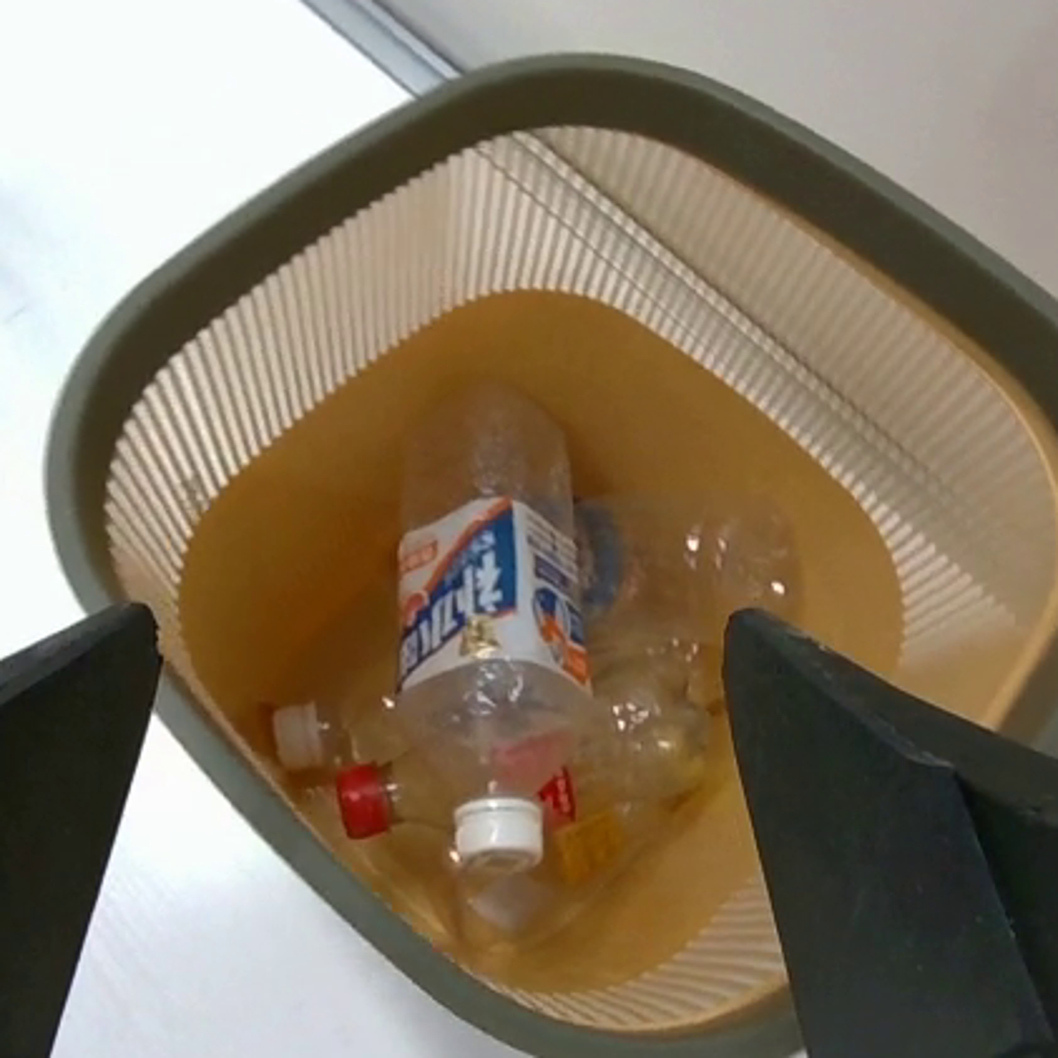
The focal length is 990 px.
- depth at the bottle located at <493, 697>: 35 cm
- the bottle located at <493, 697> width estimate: 7 cm
